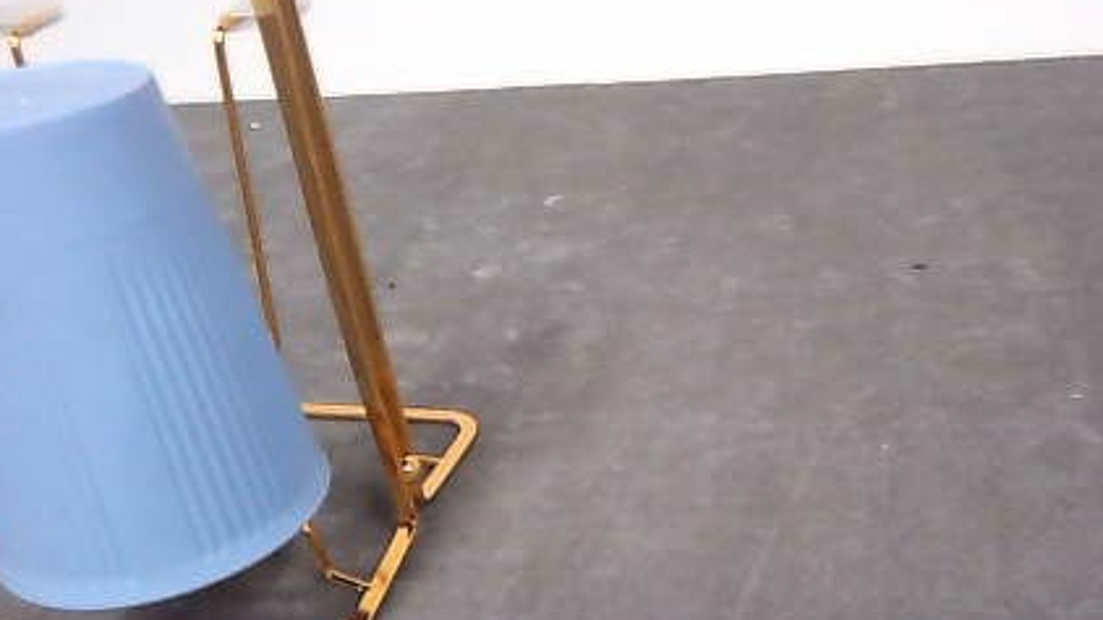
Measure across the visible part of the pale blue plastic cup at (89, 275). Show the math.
True size: about 12.1 cm
Endpoints: (29, 65), (182, 593)
Size in pixels = sqrt((182 - 29)^2 + (593 - 65)^2) = 550 px
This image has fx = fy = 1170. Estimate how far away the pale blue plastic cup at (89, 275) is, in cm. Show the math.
Distance from the camera = focal length * true size / size in pixels = 1170 * 12.1 / 550 = 25.7 cm
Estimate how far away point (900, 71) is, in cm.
69.8
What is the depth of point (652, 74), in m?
0.726
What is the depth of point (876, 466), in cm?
36.6
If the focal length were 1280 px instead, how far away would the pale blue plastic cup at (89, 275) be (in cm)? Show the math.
Distance from the camera = focal length * true size / size in pixels = 1280 * 12.1 / 550 = 28.2 cm
